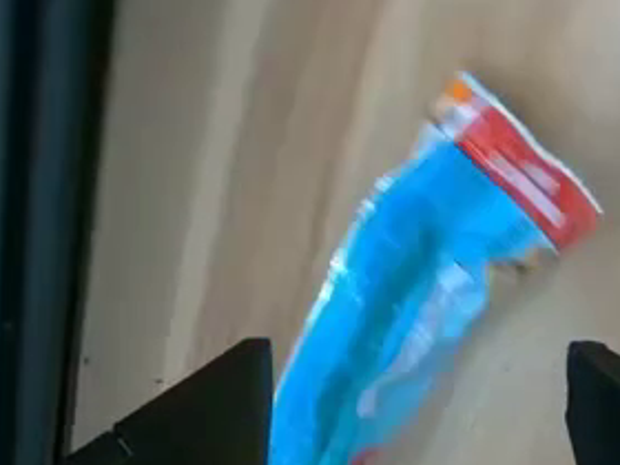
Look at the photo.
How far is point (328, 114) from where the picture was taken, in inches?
About 6.1 in.
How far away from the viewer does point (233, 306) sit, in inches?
About 7.1 in.
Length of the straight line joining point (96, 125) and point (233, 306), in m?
About 0.054 m.
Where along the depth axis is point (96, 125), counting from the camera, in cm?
About 16.3 cm.
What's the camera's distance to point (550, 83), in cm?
About 14.5 cm.
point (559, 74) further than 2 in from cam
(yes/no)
Yes.
